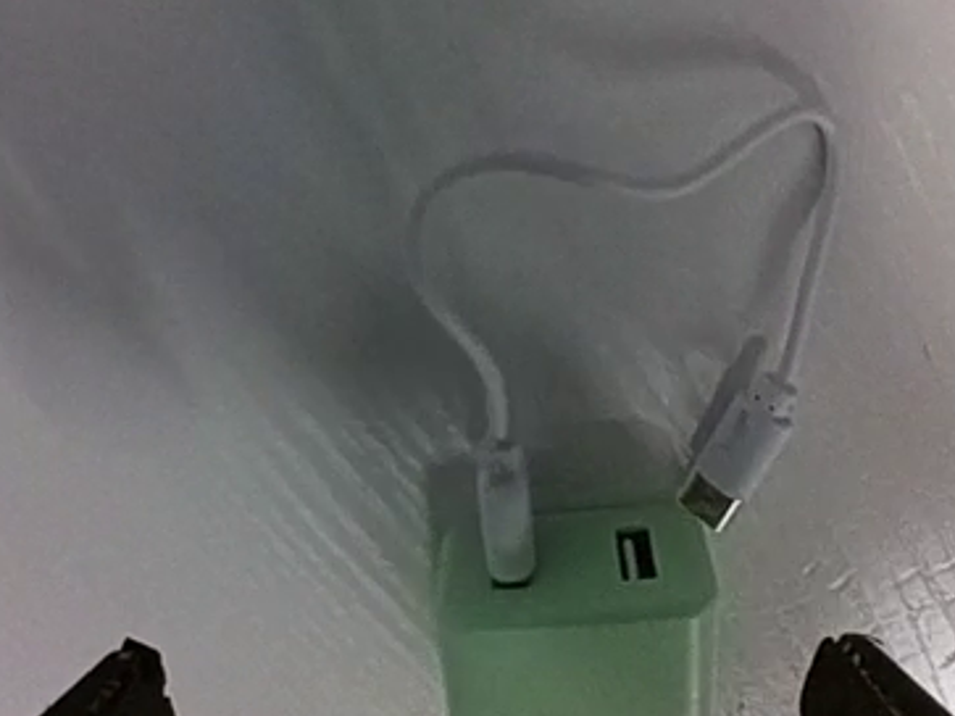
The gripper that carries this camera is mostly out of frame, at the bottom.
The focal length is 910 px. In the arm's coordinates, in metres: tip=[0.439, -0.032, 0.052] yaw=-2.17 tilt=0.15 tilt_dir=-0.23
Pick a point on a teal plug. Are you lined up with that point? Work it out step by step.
Teal plug: at (577, 672)
Where the gripper would land: (499, 504)
Gap right in the image: about 0.012 m
Gap up in the image: about -0.022 m
Image right, in the arm's axes = (cos(yaw), sin(yaw)) = (cos(-2.17), sin(-2.17)) = (-0.564, -0.826)
Image up, in the arm's axes = (-sin(yaw), cos(yaw)) = (0.826, -0.564)
Move = gap right * image right + gap up * image up = 0.012 * (-0.564, -0.826) + (-0.022) * (0.826, -0.564) = (-0.025, 0.002) m
Target = tip + move = (0.439, -0.032) + (-0.025, 0.002) = (0.414, -0.030) m
Distance to move = sqrt((-0.025)^2 + 0.002^2) = 0.025 m
Lined up (within 0.02 m)? 0.025 >= 0.02, so no
